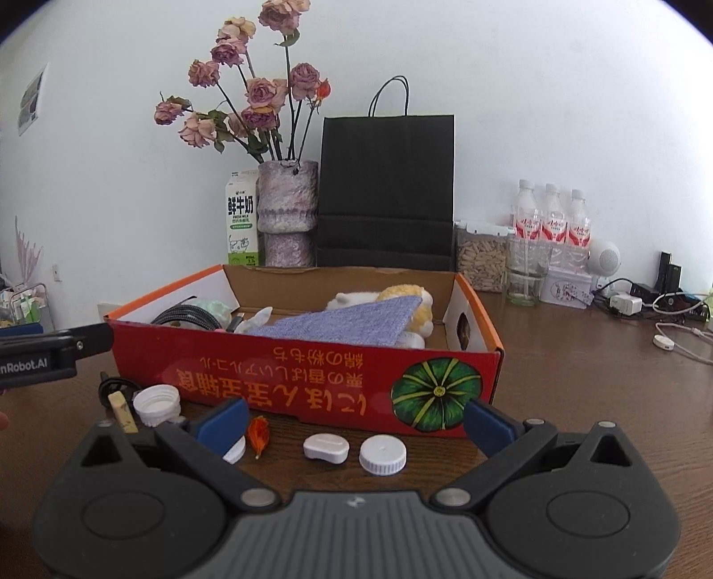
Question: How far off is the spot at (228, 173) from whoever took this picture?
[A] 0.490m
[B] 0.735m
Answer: B

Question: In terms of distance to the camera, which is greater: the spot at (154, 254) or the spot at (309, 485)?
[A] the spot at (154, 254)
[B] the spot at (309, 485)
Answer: A

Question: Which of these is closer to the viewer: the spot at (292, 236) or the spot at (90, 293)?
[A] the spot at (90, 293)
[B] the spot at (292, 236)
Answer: B

